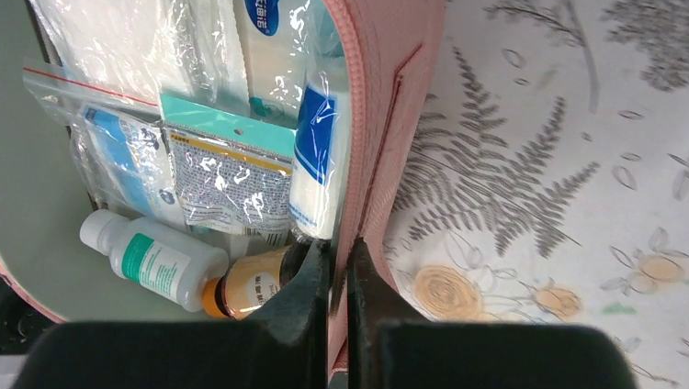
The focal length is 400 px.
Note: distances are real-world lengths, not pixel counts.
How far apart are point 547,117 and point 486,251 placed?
2.80 inches

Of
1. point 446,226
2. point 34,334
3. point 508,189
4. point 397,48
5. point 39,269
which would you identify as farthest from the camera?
point 34,334

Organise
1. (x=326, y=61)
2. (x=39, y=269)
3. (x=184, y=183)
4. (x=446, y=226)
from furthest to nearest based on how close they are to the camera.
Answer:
(x=39, y=269), (x=184, y=183), (x=446, y=226), (x=326, y=61)

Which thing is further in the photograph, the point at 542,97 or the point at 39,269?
the point at 39,269

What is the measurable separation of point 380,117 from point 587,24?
8.0cm

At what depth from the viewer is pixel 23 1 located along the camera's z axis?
202 millimetres

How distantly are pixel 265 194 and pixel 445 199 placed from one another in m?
0.091

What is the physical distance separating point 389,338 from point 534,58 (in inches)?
5.59

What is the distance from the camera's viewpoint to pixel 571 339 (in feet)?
0.104

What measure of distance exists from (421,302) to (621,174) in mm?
127

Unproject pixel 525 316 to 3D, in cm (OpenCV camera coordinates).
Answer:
(9.1, 6.1, 19.7)

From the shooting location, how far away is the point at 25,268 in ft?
0.778

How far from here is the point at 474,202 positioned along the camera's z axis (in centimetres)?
18.4

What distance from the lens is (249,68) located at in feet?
0.567

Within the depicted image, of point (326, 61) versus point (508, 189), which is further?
point (508, 189)

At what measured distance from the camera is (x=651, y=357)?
17.1cm

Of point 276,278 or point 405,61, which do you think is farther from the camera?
point 276,278

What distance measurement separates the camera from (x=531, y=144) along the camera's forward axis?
0.518 feet

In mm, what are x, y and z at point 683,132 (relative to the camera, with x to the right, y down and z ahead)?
(111, -20, 130)

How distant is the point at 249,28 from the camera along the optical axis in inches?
6.39

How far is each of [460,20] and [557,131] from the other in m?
0.056

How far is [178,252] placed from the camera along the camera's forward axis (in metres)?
0.237

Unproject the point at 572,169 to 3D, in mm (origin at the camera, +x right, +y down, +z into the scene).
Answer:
(88, -10, 153)
